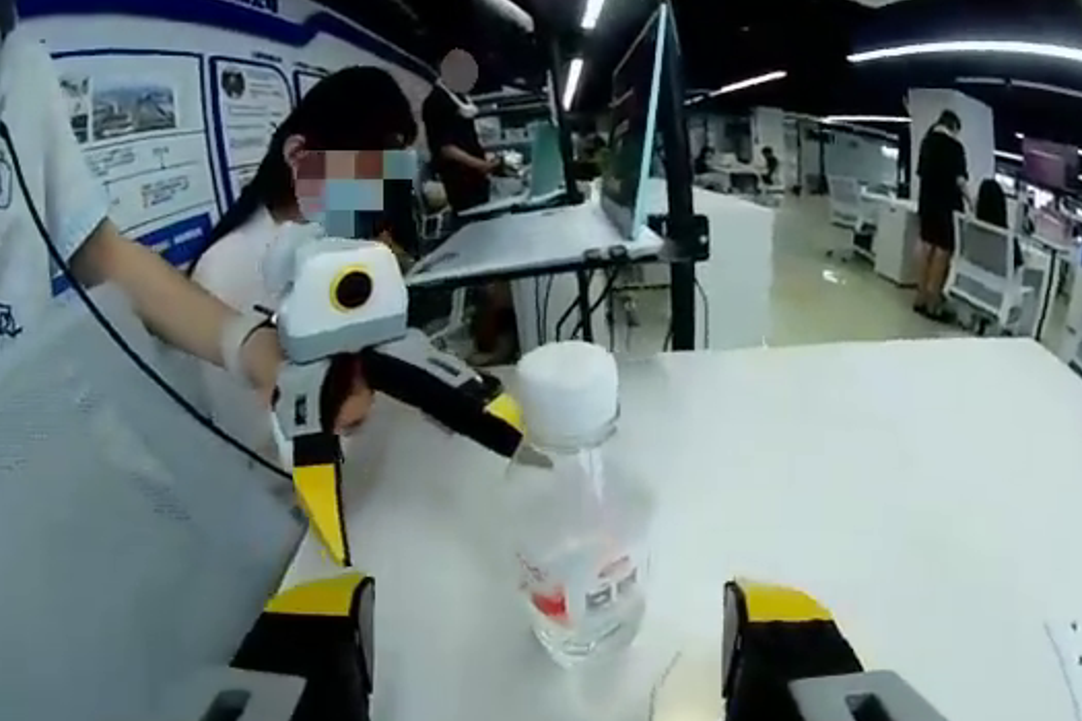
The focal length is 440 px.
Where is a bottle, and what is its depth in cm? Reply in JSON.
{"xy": [576, 507], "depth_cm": 14.1}
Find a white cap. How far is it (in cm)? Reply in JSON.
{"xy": [567, 390], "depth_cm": 12.4}
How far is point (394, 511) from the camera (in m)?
0.329
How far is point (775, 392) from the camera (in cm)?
41.5
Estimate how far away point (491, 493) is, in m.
0.339
